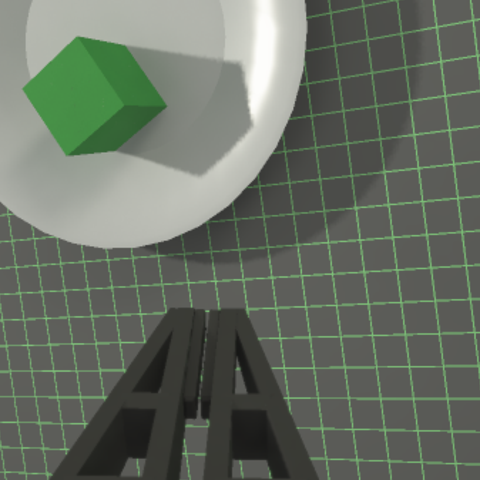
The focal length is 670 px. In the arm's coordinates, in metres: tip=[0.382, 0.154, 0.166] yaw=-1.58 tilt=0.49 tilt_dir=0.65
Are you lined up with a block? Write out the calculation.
Block: pixel (93, 97)
Where the gripper would land: (347, 213)
Offset right in the image: about -0.078 m
Offset up in the image: about 0.040 m
Image right, in the arm's axes = (cos(yaw), sin(yaw)) = (cos(-1.58), sin(-1.58)) = (-0.009, -1.000)
Image up, in the arm's axes = (-sin(yaw), cos(yaw)) = (1.000, -0.009)
Move = offset right * image right + offset up * image up = -0.078 * (-0.009, -1.000) + 0.040 * (1.000, -0.009) = (0.041, 0.078) m
Target = tip + move = (0.382, 0.154) + (0.041, 0.078) = (0.423, 0.232) m
Distance to move = sqrt(0.041^2 + 0.078^2) = 0.088 m
Lined up (within 0.02 m)? 0.088 >= 0.02, so no
